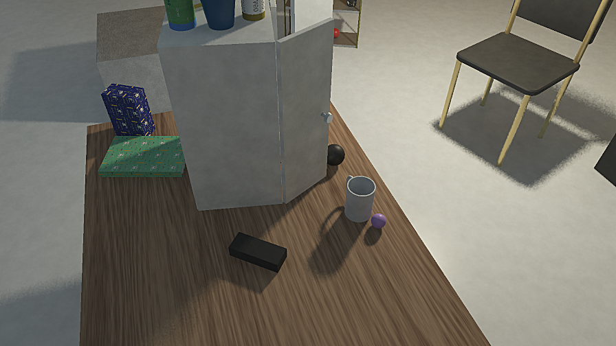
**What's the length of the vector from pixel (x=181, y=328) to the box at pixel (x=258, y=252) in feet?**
0.8

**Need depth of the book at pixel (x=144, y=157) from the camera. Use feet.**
4.4

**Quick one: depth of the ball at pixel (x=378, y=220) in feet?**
3.7

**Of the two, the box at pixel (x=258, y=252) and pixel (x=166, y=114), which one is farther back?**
pixel (x=166, y=114)

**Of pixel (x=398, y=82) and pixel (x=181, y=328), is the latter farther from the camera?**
Nope.

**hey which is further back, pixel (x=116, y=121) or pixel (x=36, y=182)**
pixel (x=36, y=182)

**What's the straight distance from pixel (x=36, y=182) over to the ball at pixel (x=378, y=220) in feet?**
5.9

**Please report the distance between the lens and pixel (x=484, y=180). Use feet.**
7.1

